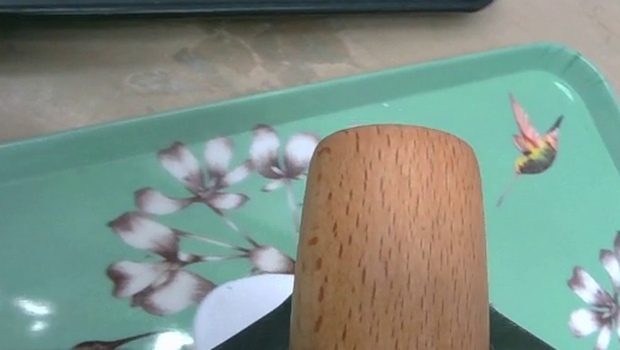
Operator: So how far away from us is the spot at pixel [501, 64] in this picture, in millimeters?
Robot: 311 millimeters.
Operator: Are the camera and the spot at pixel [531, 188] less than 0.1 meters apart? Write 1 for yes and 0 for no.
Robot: 0
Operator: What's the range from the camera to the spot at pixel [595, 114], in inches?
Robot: 12.5 inches.
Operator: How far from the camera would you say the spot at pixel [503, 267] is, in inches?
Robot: 10.6 inches.
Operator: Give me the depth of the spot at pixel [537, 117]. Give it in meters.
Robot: 0.310 meters.
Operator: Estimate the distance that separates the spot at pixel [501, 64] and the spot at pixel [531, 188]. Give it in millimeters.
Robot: 80 millimeters.
